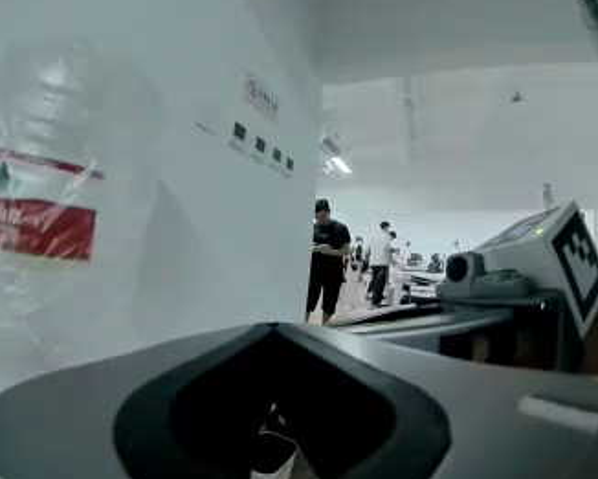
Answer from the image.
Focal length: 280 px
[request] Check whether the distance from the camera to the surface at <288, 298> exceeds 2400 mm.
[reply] no
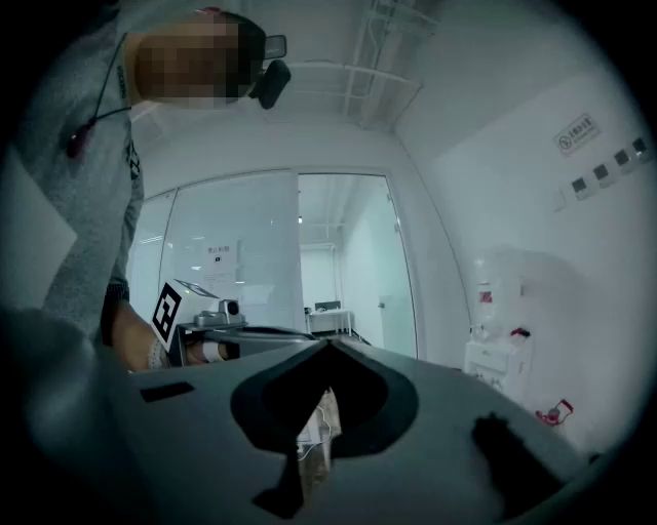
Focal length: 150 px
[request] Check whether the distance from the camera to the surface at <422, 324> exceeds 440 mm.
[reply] yes
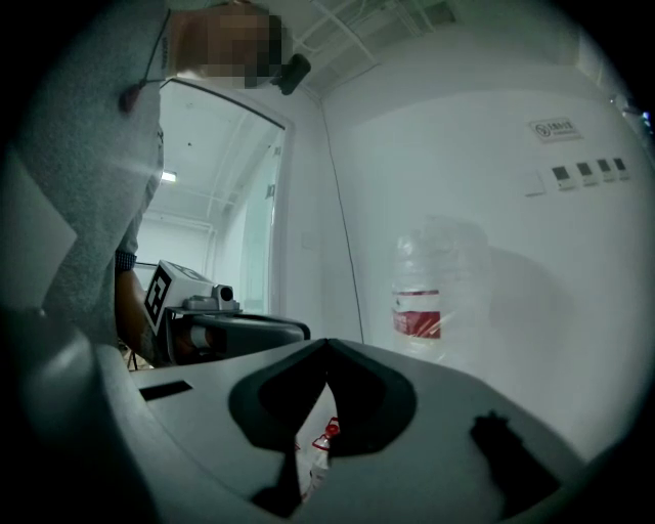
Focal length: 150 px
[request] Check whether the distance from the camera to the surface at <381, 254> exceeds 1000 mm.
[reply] no
